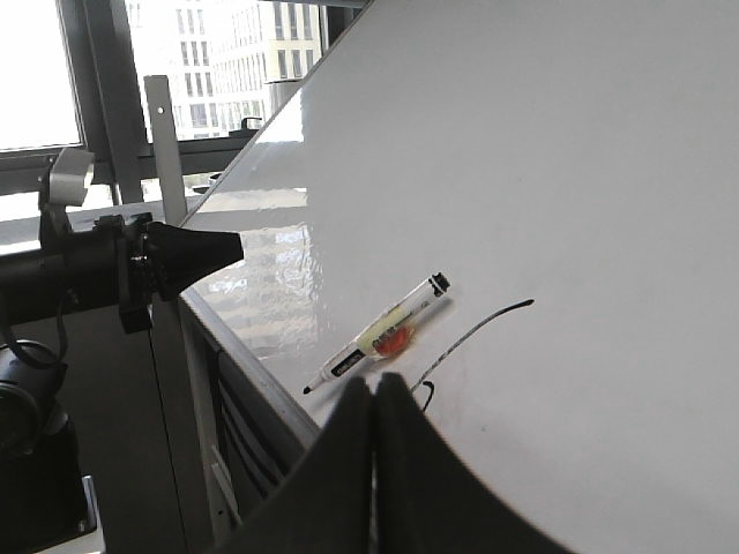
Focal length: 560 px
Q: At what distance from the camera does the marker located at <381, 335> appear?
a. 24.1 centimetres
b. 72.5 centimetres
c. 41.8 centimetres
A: c. 41.8 centimetres
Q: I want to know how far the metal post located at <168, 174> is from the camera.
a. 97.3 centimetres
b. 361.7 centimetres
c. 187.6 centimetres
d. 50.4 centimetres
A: a. 97.3 centimetres
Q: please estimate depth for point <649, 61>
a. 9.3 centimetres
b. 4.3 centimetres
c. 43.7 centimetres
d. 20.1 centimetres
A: c. 43.7 centimetres
